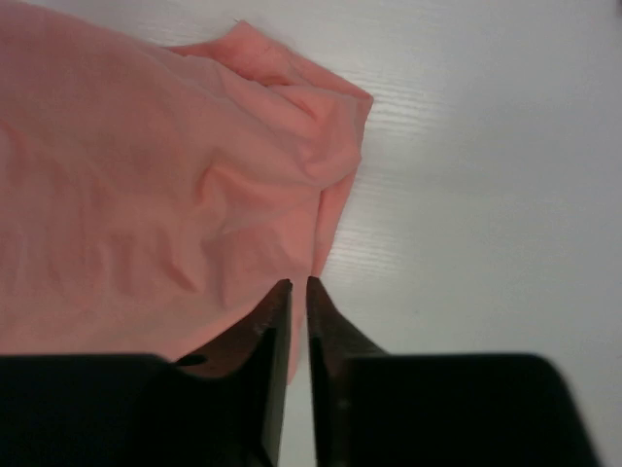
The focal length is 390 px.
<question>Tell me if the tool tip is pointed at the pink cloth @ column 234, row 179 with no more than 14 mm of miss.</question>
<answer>nope</answer>
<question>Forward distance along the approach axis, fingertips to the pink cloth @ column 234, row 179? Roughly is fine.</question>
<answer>The pink cloth @ column 234, row 179 lies ahead of the gripper tips, along the gripper axis, by 7 cm.</answer>
